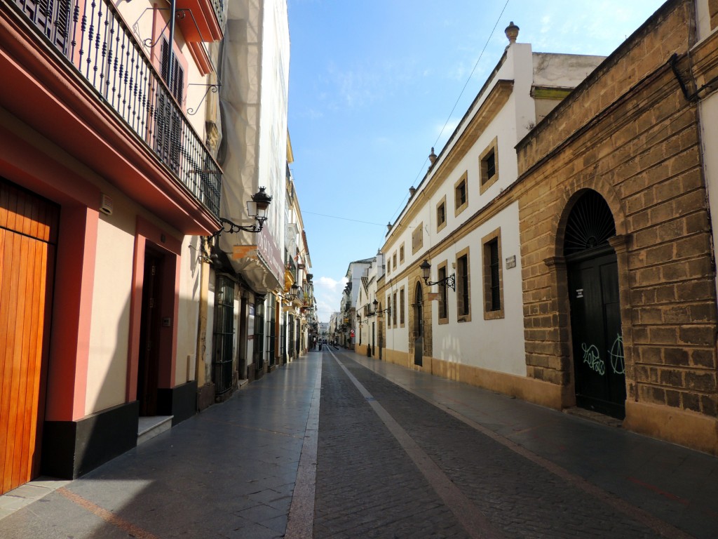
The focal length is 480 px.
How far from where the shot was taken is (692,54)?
18.8ft

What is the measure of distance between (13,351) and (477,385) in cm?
1108

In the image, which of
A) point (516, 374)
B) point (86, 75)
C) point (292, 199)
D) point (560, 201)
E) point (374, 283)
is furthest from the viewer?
point (374, 283)

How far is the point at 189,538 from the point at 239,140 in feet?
25.0

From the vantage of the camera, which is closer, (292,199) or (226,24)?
(226,24)

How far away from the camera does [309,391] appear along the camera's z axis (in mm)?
11984

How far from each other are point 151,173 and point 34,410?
8.29 ft

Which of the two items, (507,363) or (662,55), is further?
(507,363)

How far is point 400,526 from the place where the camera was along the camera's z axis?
11.3 ft

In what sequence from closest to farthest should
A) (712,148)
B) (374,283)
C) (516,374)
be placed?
(712,148) < (516,374) < (374,283)

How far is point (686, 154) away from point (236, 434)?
6.69 m

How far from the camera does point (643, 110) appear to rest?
21.5 ft

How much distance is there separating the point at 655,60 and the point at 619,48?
0.87 m

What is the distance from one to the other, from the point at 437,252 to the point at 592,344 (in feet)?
33.1

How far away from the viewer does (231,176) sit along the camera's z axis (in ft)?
30.3

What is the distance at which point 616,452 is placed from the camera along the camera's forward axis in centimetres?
560

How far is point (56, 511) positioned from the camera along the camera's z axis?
3596 millimetres

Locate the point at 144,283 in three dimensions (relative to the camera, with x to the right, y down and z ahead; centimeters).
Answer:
(-309, 20, 695)

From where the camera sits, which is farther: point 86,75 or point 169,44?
point 169,44

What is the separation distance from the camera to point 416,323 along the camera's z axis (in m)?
22.0

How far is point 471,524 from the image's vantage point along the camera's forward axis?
11.4 ft

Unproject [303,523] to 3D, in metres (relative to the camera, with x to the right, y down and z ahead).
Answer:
(-0.40, 1.83, 3.47)

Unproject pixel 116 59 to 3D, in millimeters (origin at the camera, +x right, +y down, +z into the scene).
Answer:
(-2383, -2060, 4727)
